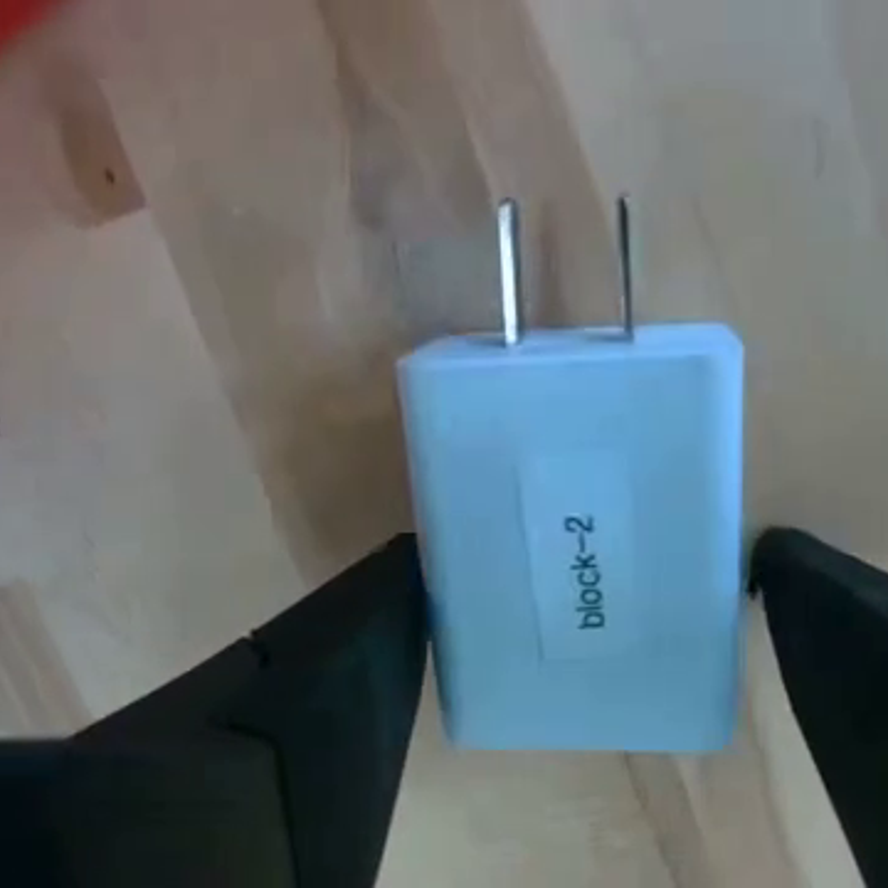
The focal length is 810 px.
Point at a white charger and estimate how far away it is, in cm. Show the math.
Pixel: (571, 423)
Edges: (410, 476), (741, 476)
Size in pixels = 741 − 410 = 331 px
Actual size ≈ 3.4 cm
Distance = focal length × actual size ÷ size in pixels = 810 × 3.4 ÷ 331 = 8.3 cm
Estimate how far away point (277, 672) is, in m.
0.067
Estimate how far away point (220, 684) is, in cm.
6.5
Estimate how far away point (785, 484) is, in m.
0.105
